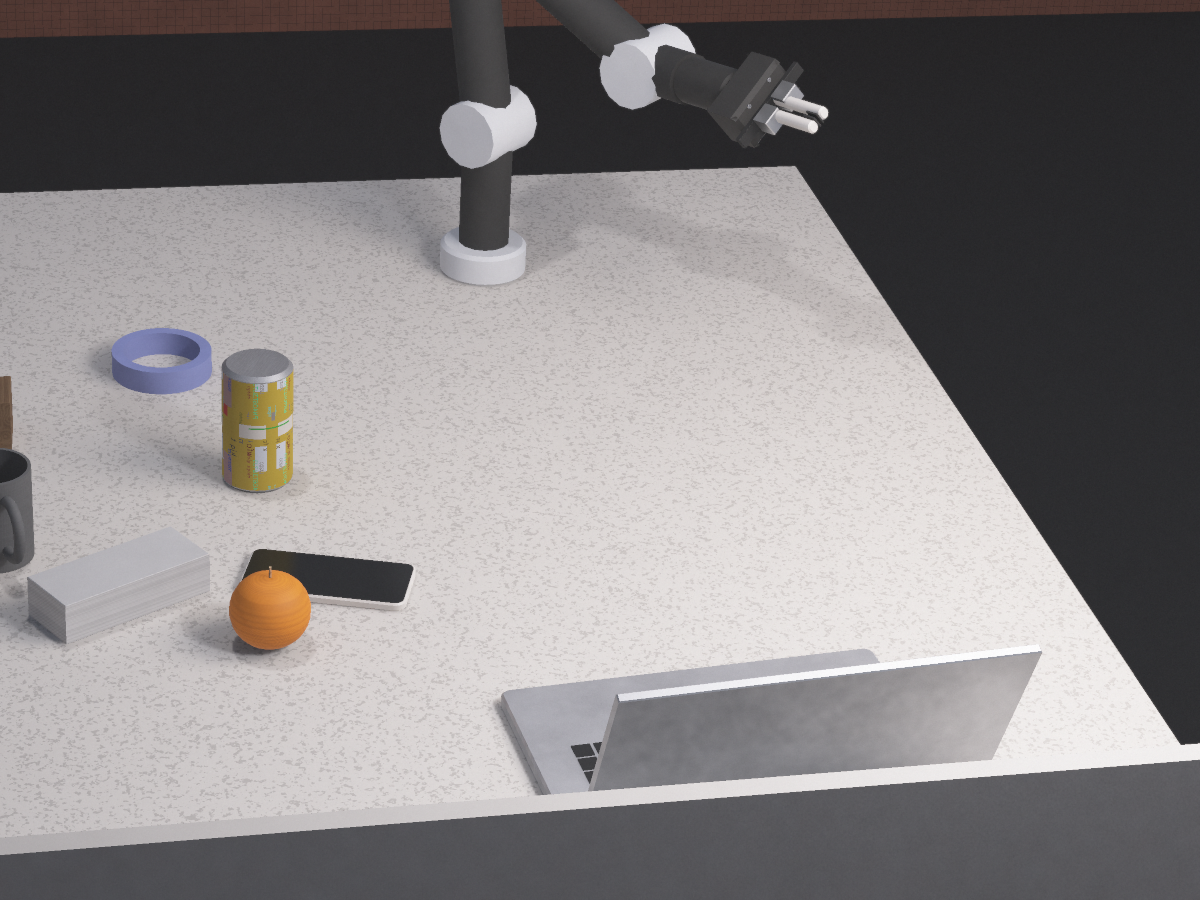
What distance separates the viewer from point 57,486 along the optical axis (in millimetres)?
2792

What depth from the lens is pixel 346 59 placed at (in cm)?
620.8

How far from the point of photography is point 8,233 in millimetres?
3271

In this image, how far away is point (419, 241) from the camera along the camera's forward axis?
130.39 inches

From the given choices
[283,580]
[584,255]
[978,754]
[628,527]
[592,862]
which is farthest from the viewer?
[584,255]

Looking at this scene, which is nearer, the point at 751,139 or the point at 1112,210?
the point at 751,139

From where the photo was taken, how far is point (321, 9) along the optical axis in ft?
20.739

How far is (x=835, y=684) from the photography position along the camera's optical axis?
2.222 meters

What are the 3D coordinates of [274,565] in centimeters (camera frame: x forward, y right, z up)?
(267.4, -29.0, -10.3)

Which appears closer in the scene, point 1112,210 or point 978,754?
point 978,754

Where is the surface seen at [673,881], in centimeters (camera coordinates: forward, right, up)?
(216.8, 5.3, -31.2)

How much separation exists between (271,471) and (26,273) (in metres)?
0.540

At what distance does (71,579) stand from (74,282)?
0.671 metres

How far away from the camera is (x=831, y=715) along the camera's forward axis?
7.399ft

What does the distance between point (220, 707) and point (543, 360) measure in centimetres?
71.1

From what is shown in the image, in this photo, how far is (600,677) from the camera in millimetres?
2558

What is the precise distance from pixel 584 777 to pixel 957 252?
3259 millimetres

